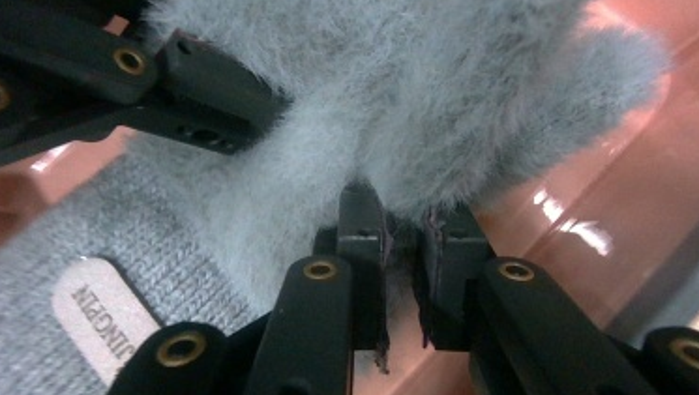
Query: the depth at the pale label at (98, 322)?
(A) 7.7 centimeters (B) 15.7 centimeters
Result: A
Query: the depth at the point at (482, 165)?
(A) 8.4 centimeters (B) 5.5 centimeters (C) 3.6 centimeters (D) 12.9 centimeters
Result: A
Query: the depth at the point at (448, 236)?
(A) 3.3 centimeters (B) 11.6 centimeters (C) 7.6 centimeters (D) 5.0 centimeters
Result: C
Query: the depth at the point at (486, 124)?
(A) 28.1 centimeters (B) 8.3 centimeters (C) 4.5 centimeters (D) 15.3 centimeters
Result: B
Query: the depth at the point at (401, 139)?
(A) 6.1 centimeters (B) 8.6 centimeters
Result: B
Query: the depth at the point at (283, 225)?
(A) 47.6 centimeters (B) 8.8 centimeters (C) 15.4 centimeters (D) 27.1 centimeters
Result: B
Query: Depth reading at the point at (516, 53)?
(A) 7.9 centimeters (B) 15.6 centimeters (C) 30.9 centimeters (D) 61.1 centimeters
Result: A
